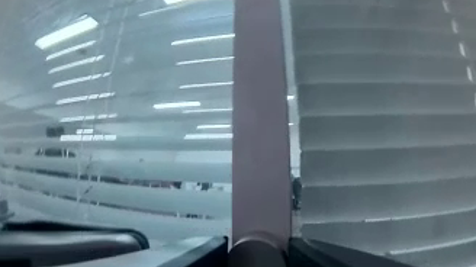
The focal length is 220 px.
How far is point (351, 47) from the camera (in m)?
0.148
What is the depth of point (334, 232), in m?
0.126
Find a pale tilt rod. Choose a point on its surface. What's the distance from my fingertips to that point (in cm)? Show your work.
Where the fingertips would meet: pixel (243, 233), depth ≈ 10.7 cm
Pale tilt rod: pixel (260, 126), depth ≈ 12.7 cm
Forward = object depth - fingertip depth = 12.7 - 10.7 = 2.0 cm
Right of the fingertips ≈ 0.9 cm
Down from the fingertips ≈ -5.5 cm
Straight-line distance = √(forward² + right² + down²) = √(2.0² + 0.9² + (-5.5)²) = 5.9 cm
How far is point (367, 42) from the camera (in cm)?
14.8
